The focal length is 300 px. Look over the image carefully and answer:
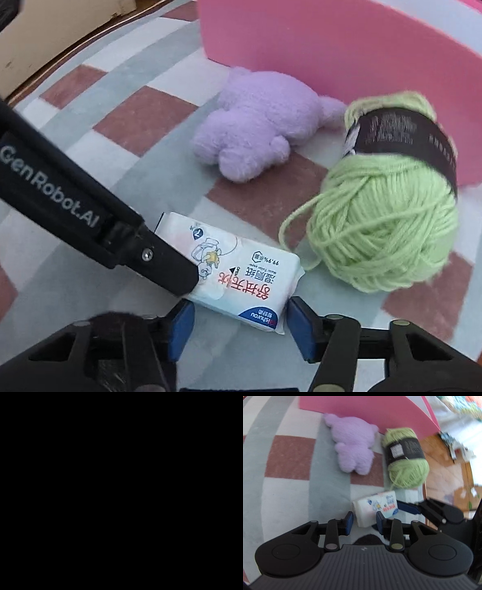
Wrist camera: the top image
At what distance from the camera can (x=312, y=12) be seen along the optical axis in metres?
0.18

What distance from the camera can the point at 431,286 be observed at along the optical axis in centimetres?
16.2

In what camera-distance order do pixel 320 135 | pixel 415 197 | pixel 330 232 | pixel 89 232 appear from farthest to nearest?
1. pixel 320 135
2. pixel 330 232
3. pixel 415 197
4. pixel 89 232

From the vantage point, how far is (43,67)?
1.099 ft

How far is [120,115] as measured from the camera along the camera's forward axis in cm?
25.3

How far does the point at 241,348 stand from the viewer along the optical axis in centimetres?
14.8

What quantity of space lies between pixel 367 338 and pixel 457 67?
16.5 centimetres

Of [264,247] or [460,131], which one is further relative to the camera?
[460,131]

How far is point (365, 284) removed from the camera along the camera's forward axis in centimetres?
14.2

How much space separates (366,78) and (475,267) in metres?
0.16

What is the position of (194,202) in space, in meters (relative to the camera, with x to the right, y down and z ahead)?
(-0.031, 0.004, 0.199)

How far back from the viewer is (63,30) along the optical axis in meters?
0.33

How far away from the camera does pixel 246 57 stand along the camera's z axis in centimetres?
25.9

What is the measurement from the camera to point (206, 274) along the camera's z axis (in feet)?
0.48

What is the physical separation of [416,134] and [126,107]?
0.770ft

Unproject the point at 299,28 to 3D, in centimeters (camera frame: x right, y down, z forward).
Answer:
(4.3, -12.6, 20.1)

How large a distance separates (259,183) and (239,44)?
13.7cm

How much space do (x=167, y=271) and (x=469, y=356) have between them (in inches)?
7.60

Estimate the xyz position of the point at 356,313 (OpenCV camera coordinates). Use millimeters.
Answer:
(67, 66, 156)

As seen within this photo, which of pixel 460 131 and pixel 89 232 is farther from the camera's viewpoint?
pixel 460 131

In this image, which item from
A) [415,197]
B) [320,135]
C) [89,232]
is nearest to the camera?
[89,232]

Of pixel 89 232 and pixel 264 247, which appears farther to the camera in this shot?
pixel 264 247

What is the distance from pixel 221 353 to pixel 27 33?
42.9cm
